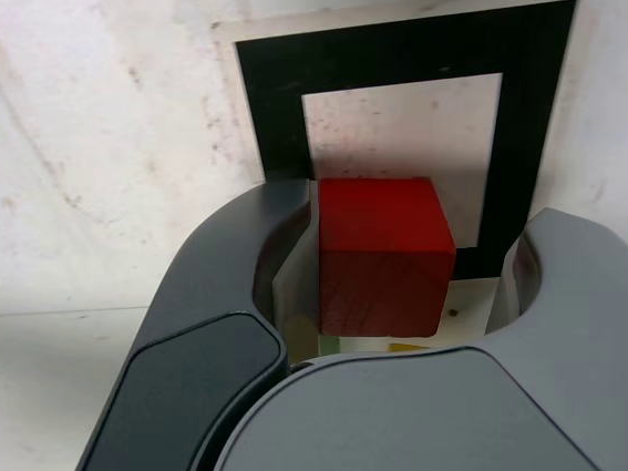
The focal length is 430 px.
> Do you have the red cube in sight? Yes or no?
yes
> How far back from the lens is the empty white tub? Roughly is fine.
I can't answer that: there isn't an empty white tub in the photo.
